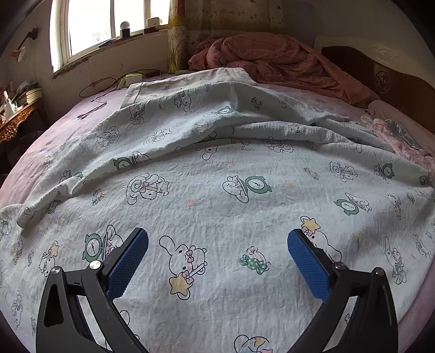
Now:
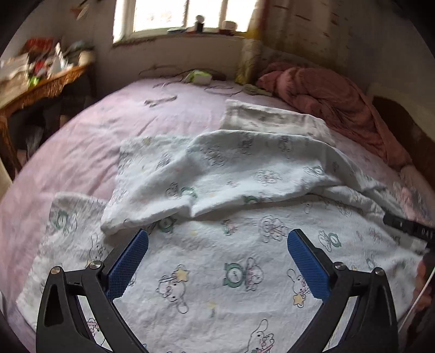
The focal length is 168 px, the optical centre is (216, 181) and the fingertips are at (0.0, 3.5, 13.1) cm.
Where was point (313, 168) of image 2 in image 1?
[219, 110]
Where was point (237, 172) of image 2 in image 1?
[128, 143]
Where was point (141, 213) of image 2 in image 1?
[36, 201]
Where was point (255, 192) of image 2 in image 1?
[130, 152]
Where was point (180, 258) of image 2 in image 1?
[56, 235]
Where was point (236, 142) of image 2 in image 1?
[128, 116]
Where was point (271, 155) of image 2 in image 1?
[166, 115]
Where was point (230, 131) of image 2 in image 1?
[122, 108]
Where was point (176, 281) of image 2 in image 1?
[50, 257]
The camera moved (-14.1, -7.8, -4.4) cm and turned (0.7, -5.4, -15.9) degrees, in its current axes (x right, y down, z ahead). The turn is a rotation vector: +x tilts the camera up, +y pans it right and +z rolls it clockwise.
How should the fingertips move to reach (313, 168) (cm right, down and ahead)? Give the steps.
Match in image 1: (219, 110)
Lens distortion: too large to triangulate
Depth ≈ 29.8 cm
Right of the camera ≈ 19.8 cm
Down from the camera ≈ -2.6 cm
From the fingertips = (right, down, depth) - fingertips = (19.8, -2.6, 29.8) - (0.0, 3.5, 13.1) = (19.8, -6.1, 16.7) cm
Is that point where the fingertips would close? no
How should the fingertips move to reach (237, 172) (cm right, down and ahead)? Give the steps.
Match in image 1: (128, 143)
Lens distortion: too large to triangulate
Depth ≈ 30.5 cm
Right of the camera ≈ 3.8 cm
Down from the camera ≈ -1.8 cm
From the fingertips = (right, down, depth) - fingertips = (3.8, -1.8, 30.5) - (0.0, 3.5, 13.1) = (3.8, -5.3, 17.4) cm
Is that point where the fingertips would close? no
